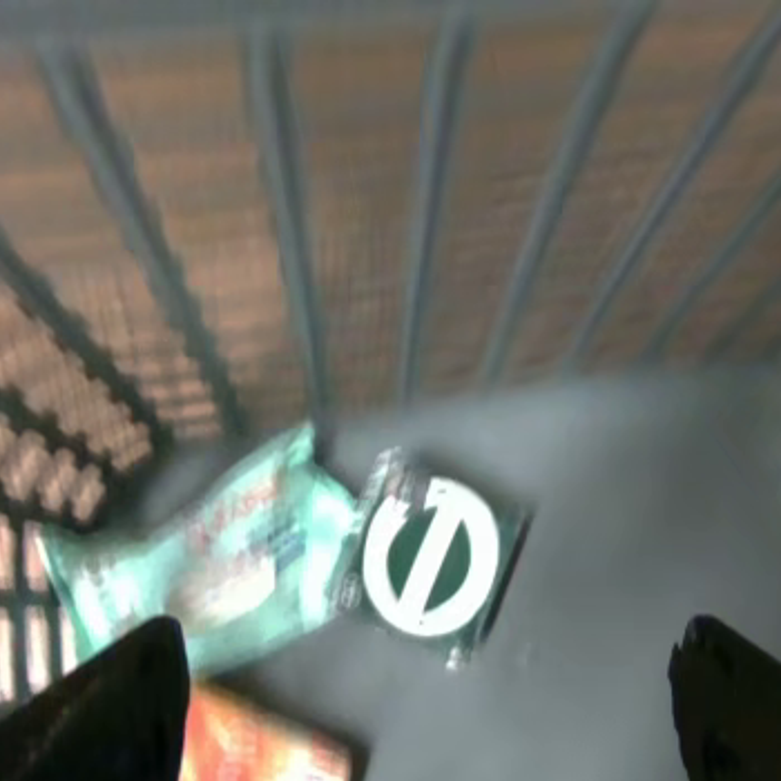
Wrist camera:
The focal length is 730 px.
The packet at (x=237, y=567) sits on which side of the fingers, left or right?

left

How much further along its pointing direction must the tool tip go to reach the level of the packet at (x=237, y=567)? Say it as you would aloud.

six inches

